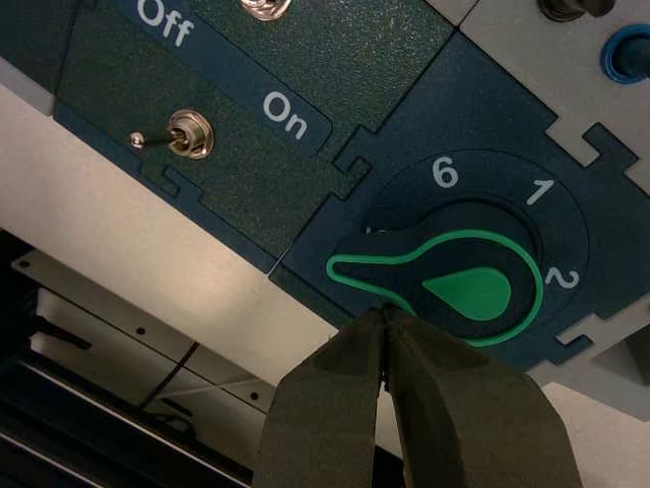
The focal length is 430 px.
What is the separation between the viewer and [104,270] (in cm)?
33.4

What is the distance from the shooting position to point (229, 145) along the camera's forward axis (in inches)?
5.93

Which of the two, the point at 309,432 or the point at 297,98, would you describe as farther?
the point at 297,98

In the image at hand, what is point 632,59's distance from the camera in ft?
0.316

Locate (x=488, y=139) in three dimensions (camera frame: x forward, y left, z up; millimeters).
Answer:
(124, -48, 31)

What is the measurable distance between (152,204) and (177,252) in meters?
0.036

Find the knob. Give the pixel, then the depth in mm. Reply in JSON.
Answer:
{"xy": [458, 285], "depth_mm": 125}

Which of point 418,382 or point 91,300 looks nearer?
point 418,382

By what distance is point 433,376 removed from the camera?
84 millimetres

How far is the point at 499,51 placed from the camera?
112 mm

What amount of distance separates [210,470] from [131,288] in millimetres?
179

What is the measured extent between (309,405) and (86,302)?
0.490m

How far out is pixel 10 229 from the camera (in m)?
0.342

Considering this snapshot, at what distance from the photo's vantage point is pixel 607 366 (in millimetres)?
150

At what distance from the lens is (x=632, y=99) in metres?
0.107

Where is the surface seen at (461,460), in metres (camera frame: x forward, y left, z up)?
(0.068, -0.022, -0.035)

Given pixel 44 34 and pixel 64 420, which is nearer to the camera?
pixel 44 34
